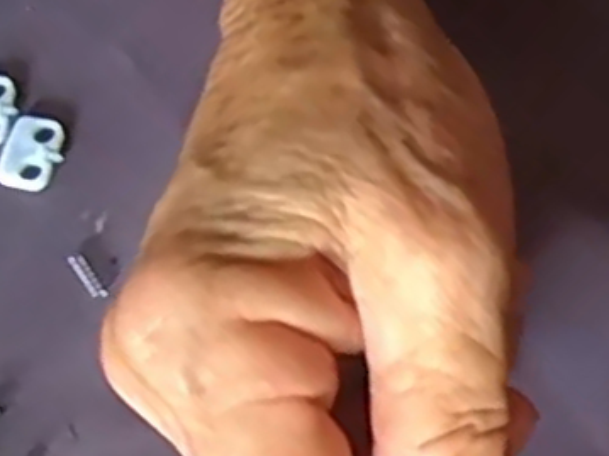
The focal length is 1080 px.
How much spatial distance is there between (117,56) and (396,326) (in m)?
0.130

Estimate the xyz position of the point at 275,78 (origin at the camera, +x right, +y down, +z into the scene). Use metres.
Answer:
(-0.004, -0.023, 0.172)

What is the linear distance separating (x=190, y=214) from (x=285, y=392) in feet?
0.102

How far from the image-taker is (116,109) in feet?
0.848

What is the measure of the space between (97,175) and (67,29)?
1.64 inches

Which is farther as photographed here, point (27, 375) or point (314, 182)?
point (27, 375)

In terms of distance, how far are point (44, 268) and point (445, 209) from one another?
11.3cm

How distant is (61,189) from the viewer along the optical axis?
0.250 metres

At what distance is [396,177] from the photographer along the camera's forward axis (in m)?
0.162

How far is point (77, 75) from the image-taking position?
26.2cm

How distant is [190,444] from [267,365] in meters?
0.017

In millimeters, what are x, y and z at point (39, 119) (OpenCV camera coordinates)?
(-62, -25, 255)

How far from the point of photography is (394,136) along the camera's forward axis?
0.166 m

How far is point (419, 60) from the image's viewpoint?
0.571 ft

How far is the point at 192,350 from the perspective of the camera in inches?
6.16

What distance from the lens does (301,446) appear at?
0.157 meters

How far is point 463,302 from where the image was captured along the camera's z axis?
0.524 feet

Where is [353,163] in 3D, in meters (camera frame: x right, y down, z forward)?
(0.007, -0.010, 0.163)

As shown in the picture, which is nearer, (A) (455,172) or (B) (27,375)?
(A) (455,172)

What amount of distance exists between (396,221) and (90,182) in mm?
111
